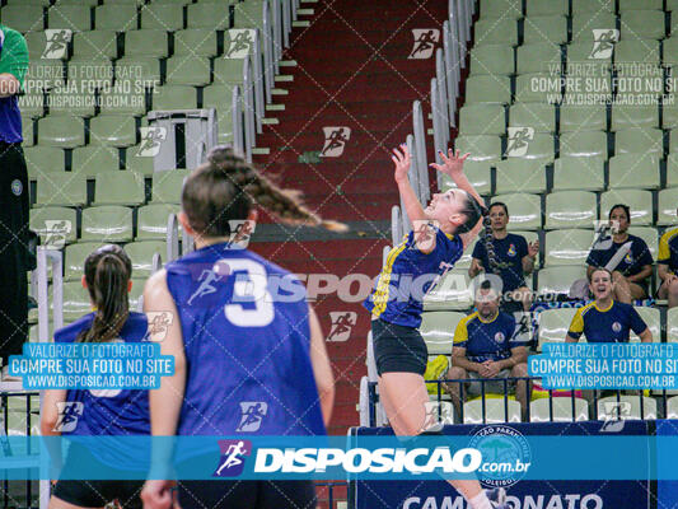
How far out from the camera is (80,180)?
34.1ft

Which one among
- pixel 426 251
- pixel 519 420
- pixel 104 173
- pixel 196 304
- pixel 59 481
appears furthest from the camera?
pixel 104 173

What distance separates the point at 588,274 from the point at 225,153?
6.43 m

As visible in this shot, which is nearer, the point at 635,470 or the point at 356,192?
the point at 635,470

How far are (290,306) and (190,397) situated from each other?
36cm

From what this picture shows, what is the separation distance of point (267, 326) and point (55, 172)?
8086 mm

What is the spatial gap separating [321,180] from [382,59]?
2281 millimetres

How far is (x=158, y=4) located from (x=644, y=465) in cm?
833

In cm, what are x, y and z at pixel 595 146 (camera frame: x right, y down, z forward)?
(245, -102, 1065)

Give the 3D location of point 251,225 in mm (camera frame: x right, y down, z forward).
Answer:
(-239, -78, 3054)

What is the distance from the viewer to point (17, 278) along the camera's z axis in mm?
6411

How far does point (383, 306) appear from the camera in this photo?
20.5ft

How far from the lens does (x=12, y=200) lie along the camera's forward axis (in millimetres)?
6282

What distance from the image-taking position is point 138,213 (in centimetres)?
994

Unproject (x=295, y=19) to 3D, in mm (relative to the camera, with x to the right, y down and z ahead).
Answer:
(-528, -2868, 13694)

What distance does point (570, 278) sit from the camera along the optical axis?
364 inches

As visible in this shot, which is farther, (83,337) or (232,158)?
(83,337)

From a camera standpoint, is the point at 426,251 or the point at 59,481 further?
the point at 426,251

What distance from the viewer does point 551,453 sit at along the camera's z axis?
6.93 metres

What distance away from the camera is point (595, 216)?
9.79m

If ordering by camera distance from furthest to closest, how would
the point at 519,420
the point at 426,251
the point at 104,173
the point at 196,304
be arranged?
the point at 104,173 > the point at 519,420 > the point at 426,251 > the point at 196,304

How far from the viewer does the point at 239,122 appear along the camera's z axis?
35.4 ft

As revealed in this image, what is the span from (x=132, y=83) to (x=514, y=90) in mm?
3951
